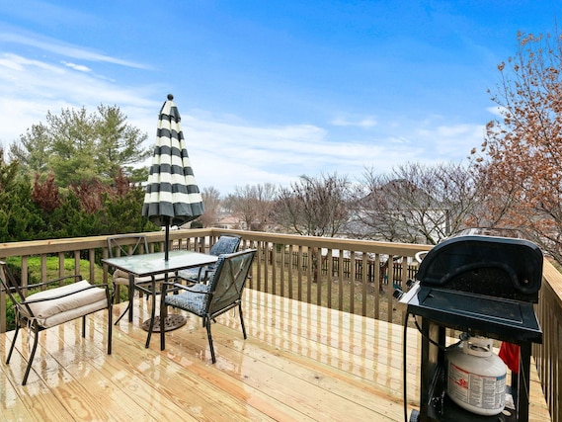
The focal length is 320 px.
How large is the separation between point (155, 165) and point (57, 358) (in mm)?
1823

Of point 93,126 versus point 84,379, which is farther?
point 93,126

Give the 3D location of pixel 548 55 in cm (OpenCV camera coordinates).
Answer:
(572, -331, 668)

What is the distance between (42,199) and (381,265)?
927 cm

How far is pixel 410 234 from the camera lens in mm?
8782

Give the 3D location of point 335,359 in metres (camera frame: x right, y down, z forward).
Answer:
(0.45, 1.23, 2.61)

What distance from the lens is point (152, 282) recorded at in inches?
114

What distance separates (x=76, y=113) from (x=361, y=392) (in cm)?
1631

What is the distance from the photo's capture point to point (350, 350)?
2.76 meters

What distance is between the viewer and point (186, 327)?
10.6 ft

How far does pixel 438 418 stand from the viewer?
119 centimetres

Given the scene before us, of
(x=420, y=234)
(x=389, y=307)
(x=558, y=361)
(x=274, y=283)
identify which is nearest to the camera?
(x=558, y=361)

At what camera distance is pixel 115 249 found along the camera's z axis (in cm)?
394

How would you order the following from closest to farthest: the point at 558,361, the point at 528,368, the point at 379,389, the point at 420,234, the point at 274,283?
the point at 528,368
the point at 558,361
the point at 379,389
the point at 274,283
the point at 420,234

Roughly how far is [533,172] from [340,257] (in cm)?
570

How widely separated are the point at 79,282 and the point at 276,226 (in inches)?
360

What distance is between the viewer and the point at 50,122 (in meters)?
14.0

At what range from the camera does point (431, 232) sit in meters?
8.51

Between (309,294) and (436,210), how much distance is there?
5889 mm

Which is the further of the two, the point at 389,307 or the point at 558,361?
the point at 389,307

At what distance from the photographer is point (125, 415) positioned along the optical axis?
1.89m

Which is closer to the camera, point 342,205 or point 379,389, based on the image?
point 379,389

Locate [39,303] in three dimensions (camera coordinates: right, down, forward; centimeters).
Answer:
(-178, 68, 234)
